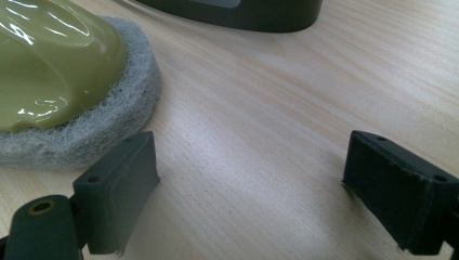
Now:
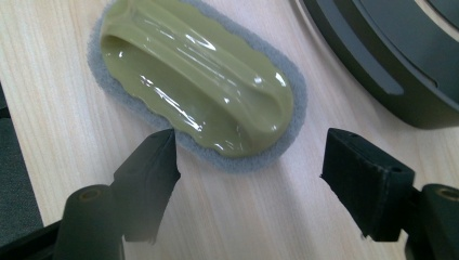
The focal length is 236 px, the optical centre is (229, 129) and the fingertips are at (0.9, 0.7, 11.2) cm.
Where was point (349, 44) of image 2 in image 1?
out of view
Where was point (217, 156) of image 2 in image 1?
[36, 134]
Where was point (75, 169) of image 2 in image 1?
out of view
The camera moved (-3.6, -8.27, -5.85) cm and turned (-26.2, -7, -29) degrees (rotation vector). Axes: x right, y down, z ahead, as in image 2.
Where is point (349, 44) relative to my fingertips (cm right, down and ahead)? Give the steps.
In image 1: out of view, so can't triangulate
Depth by eye ≈ 14.7 cm
Right of the camera = (x - centre x) × depth / focal length = (349 - 229) × 14.7 / 236 = 7.5 cm
Down from the camera = (y - centre y) × depth / focal length = (44 - 129) × 14.7 / 236 = -5.3 cm
From the fingertips = (right, down, depth) - fingertips = (7.5, -5.3, 14.7) - (0.9, 0.7, 11.2) = (6.6, -6.0, 3.5) cm
Between the fingers? no
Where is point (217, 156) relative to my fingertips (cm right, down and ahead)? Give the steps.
In image 1: (36, 134)
Lens distortion: small
With the camera's turn undone = (36, 134) rotated by (26.2, 7, 29) degrees = (99, -75)
Disparity in y = -75 - 156 = -231 px
Pixels from centre = -75 - 129 = -204 px
Depth = (focal length × move down - pixels from centre × move ahead) / disparity = (236 × (-8.27) - (-204) × (-5.85)) / (-231) = (-1951.72 - 1193.4) / (-231) = -3145.12 / (-231) = 13.6 cm
Right of the camera = (x - centre x) × depth / focal length = (217 - 229) × 13.6 / 236 = -0.7 cm
Down from the camera = (y - centre y) × depth / focal length = (156 - 129) × 13.6 / 236 = 1.6 cm
From the fingertips = (right, down, depth) - fingertips = (-0.7, 1.6, 13.6) - (0.9, 0.7, 11.2) = (-1.6, 0.9, 2.4) cm
Between the fingers? no
